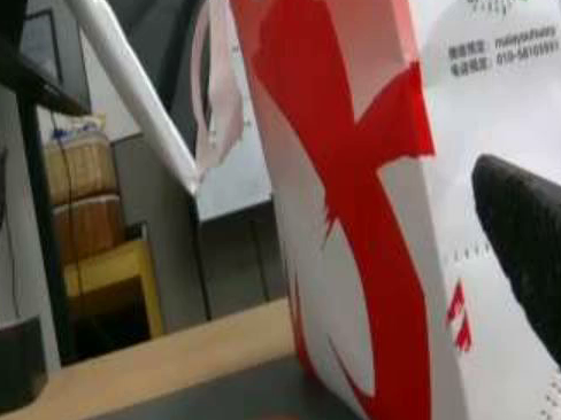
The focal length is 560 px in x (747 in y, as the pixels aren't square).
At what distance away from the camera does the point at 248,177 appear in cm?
246.1

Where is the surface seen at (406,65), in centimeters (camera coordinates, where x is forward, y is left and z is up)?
(26.9, -5.8, 5.1)

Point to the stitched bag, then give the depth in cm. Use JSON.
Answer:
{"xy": [443, 105], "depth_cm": 27.7}

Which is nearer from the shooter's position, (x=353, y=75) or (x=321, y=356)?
(x=353, y=75)

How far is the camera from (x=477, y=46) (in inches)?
11.11

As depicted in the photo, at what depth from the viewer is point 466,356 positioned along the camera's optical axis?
0.288 metres

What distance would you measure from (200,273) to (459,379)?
10.684ft

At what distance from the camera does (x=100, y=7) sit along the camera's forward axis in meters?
0.901

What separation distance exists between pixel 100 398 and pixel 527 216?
2.142ft

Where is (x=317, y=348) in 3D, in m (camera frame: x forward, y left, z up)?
(0.458, -0.027, -0.081)

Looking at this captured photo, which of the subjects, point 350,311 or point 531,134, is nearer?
point 531,134

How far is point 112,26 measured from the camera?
89.9cm

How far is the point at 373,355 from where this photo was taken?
1.189ft

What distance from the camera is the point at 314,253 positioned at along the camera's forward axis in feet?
1.305

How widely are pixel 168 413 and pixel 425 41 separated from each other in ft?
1.372

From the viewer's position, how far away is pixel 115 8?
3.103ft

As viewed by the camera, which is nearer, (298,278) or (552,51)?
(552,51)

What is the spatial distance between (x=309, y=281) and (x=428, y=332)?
0.422 ft
